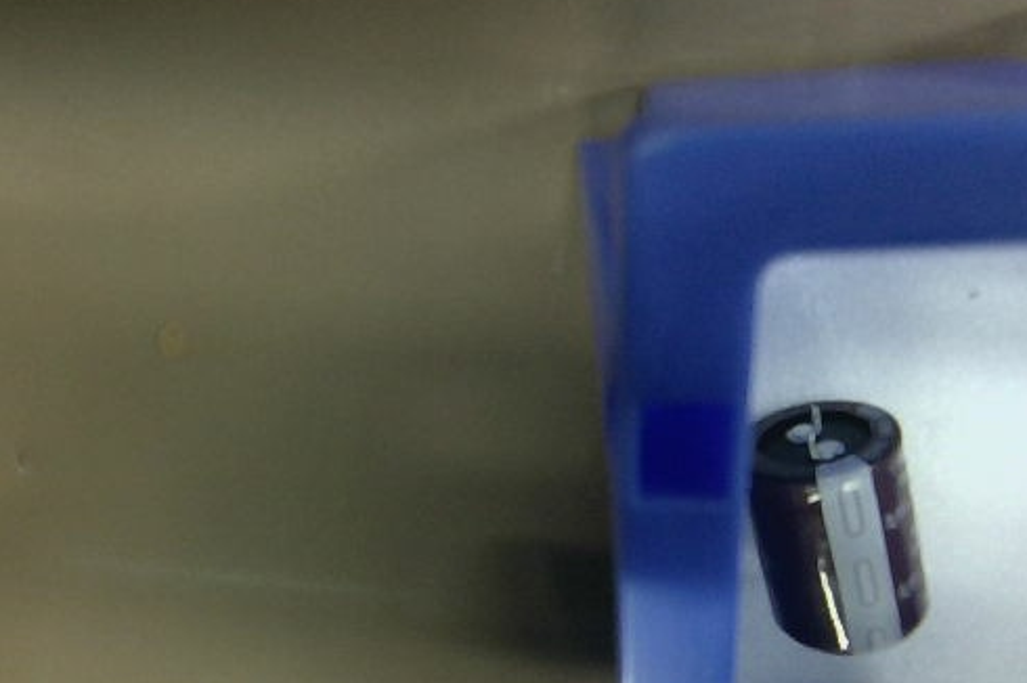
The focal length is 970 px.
Estimate the actual length of the cylinder seen at <831, 503>.
A) 0.025m B) 0.013m C) 0.007m D) 0.049m
=> D
